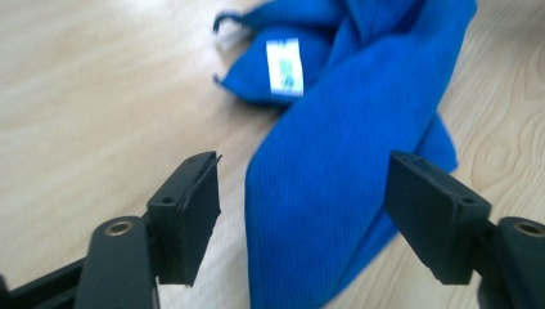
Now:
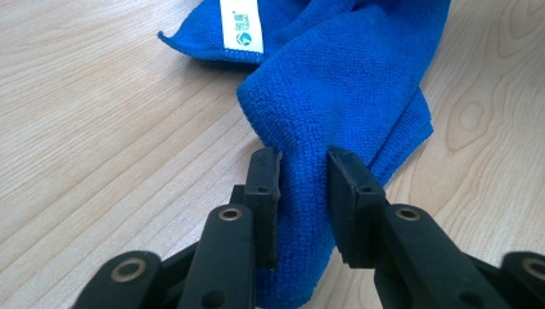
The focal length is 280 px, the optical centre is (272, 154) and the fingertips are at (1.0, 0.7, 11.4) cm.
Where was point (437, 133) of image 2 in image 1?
[463, 169]
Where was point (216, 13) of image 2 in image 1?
[263, 59]
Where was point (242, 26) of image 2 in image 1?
[285, 69]
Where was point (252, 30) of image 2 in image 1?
[295, 74]
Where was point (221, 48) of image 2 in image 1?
[267, 88]
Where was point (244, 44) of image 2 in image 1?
[288, 86]
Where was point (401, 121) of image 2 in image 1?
[421, 152]
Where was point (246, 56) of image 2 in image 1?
[289, 96]
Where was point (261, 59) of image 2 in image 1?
[300, 99]
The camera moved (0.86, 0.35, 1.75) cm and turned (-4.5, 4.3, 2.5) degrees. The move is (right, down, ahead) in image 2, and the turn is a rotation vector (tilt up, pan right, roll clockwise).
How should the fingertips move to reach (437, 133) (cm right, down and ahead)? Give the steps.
In image 1: (463, 169)
Lens distortion: small
Corrected for the turn = (463, 169) rotated by (4.5, -4.3, -2.5) degrees = (434, 139)
Parallax in y = 139 - 133 = 6 px, too small to triangulate
Depth ≈ 15.8 cm
Right of the camera = (x - centre x) * depth / focal length = (437 - 272) * 15.8 / 280 = 9.3 cm
Down from the camera = (y - centre y) * depth / focal length = (133 - 154) * 15.8 / 280 = -1.2 cm
From the fingertips = (right, down, depth) - fingertips = (9.3, -1.2, 15.8) - (1.0, 0.7, 11.4) = (8.3, -1.9, 4.4) cm
Would closing now pinch that exact spot? no
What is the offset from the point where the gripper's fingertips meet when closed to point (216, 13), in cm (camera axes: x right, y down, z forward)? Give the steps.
In image 1: (263, 59)
Lens distortion: small
Corrected for the turn = (263, 59) rotated by (4.5, -4.3, -2.5) degrees = (236, 34)
Parallax in y = 34 - 13 = 21 px
Pixels from centre = 34 - 154 = -120 px
Depth = (focal length * move down - pixels from centre * move ahead) / parallax = (280 * 0.35 - (-120) * 1.75) / 21 = (98 - (-210)) / 21 = 308 / 21 = 14.7 cm
Right of the camera = (x - centre x) * depth / focal length = (216 - 272) * 14.7 / 280 = -2.9 cm
Down from the camera = (y - centre y) * depth / focal length = (13 - 154) * 14.7 / 280 = -7.4 cm
From the fingertips = (right, down, depth) - fingertips = (-2.9, -7.4, 14.7) - (1.0, 0.7, 11.4) = (-3.9, -8.1, 3.3) cm
Would closing now pinch that exact spot? no
